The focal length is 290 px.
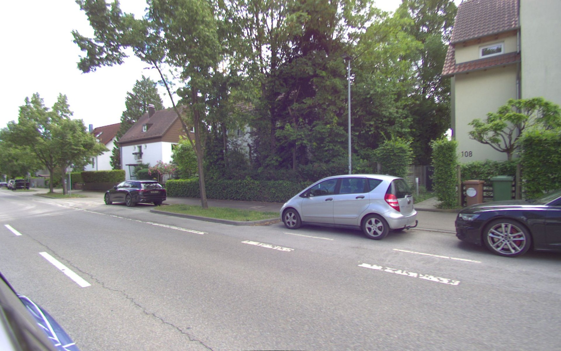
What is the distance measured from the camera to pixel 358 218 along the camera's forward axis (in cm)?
730

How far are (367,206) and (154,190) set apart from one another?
12890mm

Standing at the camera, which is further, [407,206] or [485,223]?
[407,206]

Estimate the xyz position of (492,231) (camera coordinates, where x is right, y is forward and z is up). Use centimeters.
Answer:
(415, 558, -107)

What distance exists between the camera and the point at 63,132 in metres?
27.0

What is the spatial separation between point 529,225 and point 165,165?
3549 cm

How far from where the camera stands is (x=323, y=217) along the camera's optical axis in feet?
26.1

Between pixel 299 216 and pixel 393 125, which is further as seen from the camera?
pixel 393 125

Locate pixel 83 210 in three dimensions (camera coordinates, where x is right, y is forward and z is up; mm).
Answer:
(-9665, 14635, -1743)

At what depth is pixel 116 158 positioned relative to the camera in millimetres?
46219

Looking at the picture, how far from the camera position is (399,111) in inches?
566

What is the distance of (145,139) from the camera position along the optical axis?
121 ft

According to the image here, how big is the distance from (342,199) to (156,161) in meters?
33.0

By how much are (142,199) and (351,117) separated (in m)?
11.7

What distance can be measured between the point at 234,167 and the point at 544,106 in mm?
14145

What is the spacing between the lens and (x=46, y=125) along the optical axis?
106 feet

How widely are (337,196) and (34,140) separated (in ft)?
115

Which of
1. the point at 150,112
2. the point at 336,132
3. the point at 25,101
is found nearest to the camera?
the point at 336,132

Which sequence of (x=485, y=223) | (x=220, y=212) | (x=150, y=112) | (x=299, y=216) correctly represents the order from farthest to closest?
1. (x=150, y=112)
2. (x=220, y=212)
3. (x=299, y=216)
4. (x=485, y=223)

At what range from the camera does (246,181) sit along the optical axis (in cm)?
1618

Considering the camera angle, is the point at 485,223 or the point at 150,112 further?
the point at 150,112

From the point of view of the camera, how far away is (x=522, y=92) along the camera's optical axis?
39.6 ft

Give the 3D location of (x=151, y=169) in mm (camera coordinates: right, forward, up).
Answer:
(-14029, 32704, 543)
